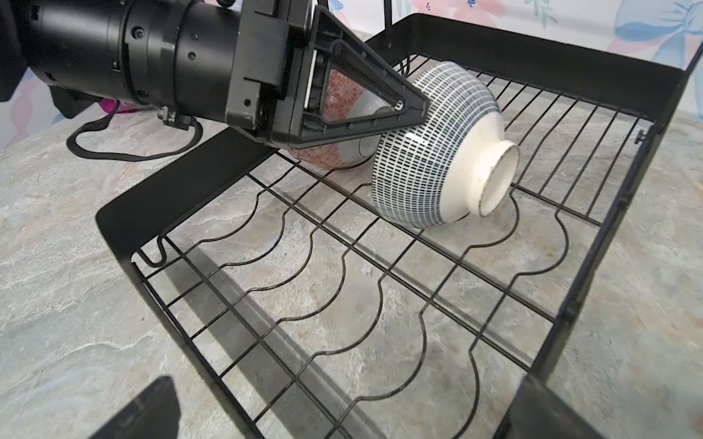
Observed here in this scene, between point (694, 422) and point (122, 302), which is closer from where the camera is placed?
point (694, 422)

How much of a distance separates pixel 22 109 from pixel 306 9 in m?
0.602

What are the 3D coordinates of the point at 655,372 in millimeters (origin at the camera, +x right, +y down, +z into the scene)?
(189, 88, 228)

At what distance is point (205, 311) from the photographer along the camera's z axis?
28.6 cm

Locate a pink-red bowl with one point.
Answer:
(331,147)

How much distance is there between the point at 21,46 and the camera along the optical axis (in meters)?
0.161

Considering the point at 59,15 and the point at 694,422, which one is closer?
the point at 59,15

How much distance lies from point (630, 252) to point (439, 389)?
0.185 m

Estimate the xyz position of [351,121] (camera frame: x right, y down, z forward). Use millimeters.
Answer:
(0, -51, 196)

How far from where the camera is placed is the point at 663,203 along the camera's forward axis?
30.5 centimetres

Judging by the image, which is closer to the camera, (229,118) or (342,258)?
(229,118)

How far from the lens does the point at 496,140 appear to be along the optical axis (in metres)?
0.242

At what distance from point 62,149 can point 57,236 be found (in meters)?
0.165

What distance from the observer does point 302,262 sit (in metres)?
0.301

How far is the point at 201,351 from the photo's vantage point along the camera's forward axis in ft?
0.875

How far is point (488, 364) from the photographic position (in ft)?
0.781

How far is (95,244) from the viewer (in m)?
0.349

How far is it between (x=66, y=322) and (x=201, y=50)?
0.850 feet
